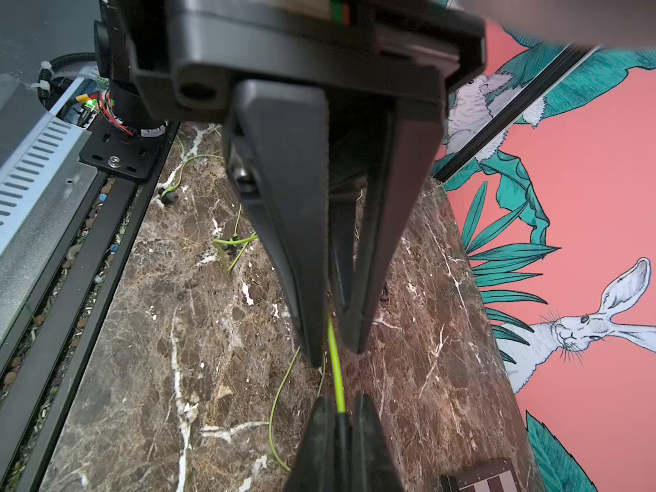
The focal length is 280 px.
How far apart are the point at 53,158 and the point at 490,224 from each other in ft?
2.815

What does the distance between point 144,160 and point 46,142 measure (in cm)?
9.5

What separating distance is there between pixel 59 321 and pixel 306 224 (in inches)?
12.88

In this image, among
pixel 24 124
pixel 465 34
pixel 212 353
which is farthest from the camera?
pixel 24 124

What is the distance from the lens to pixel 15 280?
0.271 metres

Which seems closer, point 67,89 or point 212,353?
point 212,353

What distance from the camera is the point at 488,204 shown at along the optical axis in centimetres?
74.7

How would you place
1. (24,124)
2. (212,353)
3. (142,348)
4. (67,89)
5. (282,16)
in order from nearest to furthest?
(282,16)
(142,348)
(212,353)
(24,124)
(67,89)

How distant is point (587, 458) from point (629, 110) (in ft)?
2.048

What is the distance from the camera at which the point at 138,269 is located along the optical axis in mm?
325

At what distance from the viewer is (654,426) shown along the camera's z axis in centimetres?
40.9

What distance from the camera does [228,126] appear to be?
0.244ft

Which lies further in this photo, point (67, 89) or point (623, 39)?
point (67, 89)

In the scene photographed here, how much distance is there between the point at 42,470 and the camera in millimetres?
225

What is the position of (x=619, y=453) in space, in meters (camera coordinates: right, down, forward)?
(0.490, 0.325, 0.433)

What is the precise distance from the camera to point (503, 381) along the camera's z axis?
554mm

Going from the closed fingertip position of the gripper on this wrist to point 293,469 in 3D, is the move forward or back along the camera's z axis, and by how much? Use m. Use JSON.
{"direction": "back", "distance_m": 0.031}

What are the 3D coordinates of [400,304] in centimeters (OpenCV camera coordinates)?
(13.8, 10.3, 51.3)

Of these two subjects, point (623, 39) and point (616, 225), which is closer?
point (623, 39)

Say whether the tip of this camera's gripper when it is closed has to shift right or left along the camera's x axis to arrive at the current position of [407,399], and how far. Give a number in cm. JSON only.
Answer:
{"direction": "right", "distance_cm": 12.0}

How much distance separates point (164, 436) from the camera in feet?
0.873

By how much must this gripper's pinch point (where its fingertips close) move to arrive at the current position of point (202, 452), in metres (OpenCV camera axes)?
(-0.128, 0.138, 0.180)

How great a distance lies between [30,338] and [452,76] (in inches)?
14.92

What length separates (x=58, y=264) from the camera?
293 millimetres

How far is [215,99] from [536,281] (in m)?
0.740

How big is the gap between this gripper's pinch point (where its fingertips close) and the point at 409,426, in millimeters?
381

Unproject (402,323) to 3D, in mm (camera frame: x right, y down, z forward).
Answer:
(137, 131, 492)
